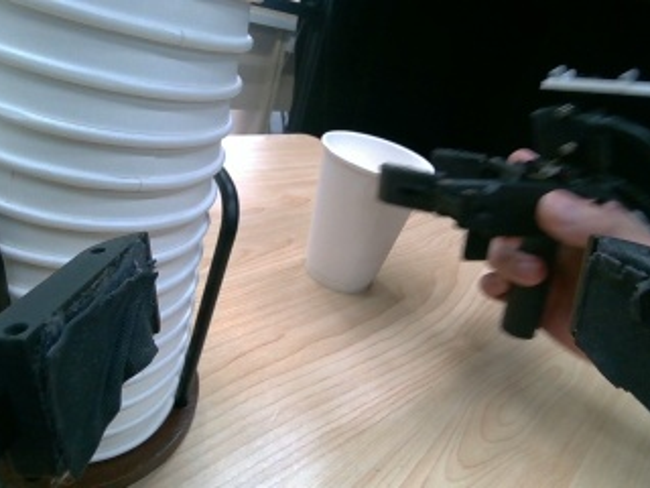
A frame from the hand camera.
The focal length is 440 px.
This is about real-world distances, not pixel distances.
line length the spot at pixel x=577, y=415 to the spot at pixel x=232, y=338	0.246 m.
estimated depth of the spot at pixel x=330, y=381	0.275 m.
depth at the spot at pixel x=196, y=389	0.231 m.
the spot at pixel x=399, y=342 camera depth	0.326 m.
camera range to the spot at pixel x=313, y=299	0.342 m.
the spot at pixel x=433, y=269 observed depth	0.437 m.
distance camera to the spot at pixel x=232, y=338	0.284 m.
range to the spot at pixel x=577, y=415	0.310 m.
